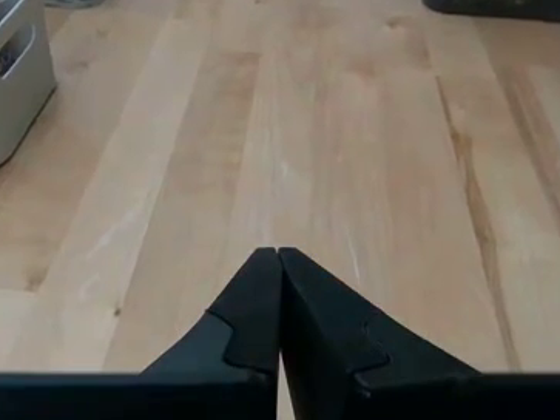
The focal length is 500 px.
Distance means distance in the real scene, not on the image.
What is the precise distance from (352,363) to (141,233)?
0.775 ft

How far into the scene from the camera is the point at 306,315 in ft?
0.26

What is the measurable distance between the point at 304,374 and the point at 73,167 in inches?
10.84

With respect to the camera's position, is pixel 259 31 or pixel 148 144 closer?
pixel 148 144

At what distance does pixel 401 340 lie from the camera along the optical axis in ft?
0.22

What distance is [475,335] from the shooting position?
0.25m

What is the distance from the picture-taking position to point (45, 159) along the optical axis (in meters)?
0.32

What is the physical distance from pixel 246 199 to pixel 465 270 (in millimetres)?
127

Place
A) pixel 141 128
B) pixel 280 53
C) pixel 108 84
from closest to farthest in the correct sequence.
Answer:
pixel 141 128 → pixel 108 84 → pixel 280 53

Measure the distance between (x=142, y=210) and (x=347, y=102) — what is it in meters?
0.17

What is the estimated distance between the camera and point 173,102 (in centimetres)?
36.4

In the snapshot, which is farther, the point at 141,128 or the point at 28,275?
the point at 141,128

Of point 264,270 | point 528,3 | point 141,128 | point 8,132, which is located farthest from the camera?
point 528,3

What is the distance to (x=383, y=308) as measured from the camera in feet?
0.85

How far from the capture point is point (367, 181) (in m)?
0.32

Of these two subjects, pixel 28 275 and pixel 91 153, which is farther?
pixel 91 153

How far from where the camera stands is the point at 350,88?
0.39 meters

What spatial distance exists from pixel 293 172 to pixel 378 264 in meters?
0.08

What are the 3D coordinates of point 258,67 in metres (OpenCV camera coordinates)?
(-0.018, -0.116, 0.401)

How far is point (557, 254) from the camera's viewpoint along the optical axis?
290 millimetres

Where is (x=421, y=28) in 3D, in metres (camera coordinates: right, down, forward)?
(0.125, -0.162, 0.453)

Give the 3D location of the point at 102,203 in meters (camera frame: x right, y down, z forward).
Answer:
(-0.108, -0.004, 0.294)

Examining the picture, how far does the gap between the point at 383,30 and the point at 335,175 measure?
0.641 ft
